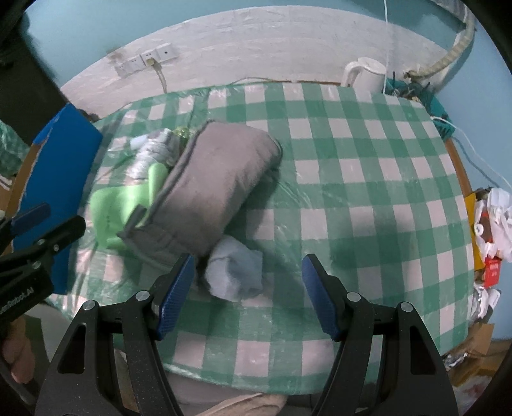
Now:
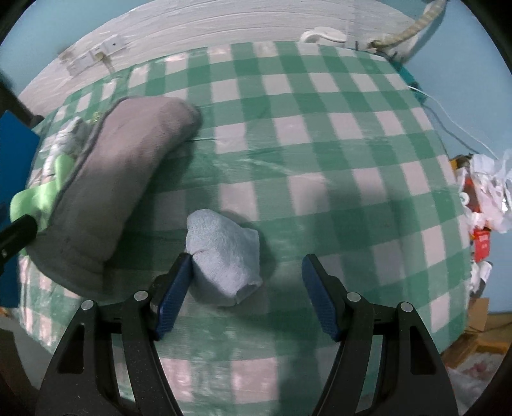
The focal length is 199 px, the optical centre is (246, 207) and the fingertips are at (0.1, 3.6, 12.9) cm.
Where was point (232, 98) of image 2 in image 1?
[306, 136]
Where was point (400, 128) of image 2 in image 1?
[429, 172]
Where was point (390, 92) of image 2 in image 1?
[424, 140]
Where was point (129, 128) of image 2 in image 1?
[229, 151]
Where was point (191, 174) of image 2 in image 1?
[277, 197]
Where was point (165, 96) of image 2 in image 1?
[248, 125]
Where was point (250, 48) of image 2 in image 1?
[317, 90]
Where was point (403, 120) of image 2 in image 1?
[432, 165]
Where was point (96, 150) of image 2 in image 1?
[191, 164]
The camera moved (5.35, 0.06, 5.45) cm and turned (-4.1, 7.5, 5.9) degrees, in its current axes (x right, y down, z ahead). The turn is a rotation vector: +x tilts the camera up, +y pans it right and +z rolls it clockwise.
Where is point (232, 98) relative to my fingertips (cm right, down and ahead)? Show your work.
Match in image 1: (306, 136)
Lens distortion: too large to triangulate
Depth by eye ≈ 19.4 cm
Right of the camera ≈ -1.6 cm
Down from the camera ≈ -12.0 cm
From the fingertips = (right, down, depth) - fingertips = (-1.6, -12.0, 19.4) - (0.1, 3.6, 12.9) = (-1.7, -15.6, 6.5) cm
Would closing now pinch that exact spot? no
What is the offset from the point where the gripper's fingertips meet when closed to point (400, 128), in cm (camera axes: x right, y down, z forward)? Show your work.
Match in image 1: (429, 172)
Lens distortion: too large to triangulate
Depth by eye ≈ 16.2 cm
Right of the camera ≈ 17.6 cm
Down from the camera ≈ -9.1 cm
From the fingertips = (right, down, depth) - fingertips = (17.6, -9.1, 16.2) - (0.1, 3.6, 12.9) = (17.5, -12.7, 3.3) cm
Would closing now pinch that exact spot? no
